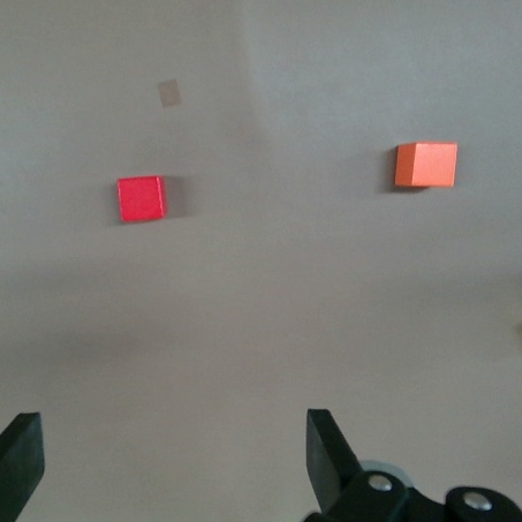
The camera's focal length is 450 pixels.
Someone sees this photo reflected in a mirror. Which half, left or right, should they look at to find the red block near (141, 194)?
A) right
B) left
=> A) right
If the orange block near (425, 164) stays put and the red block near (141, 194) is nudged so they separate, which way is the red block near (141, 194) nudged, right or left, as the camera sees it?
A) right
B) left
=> B) left
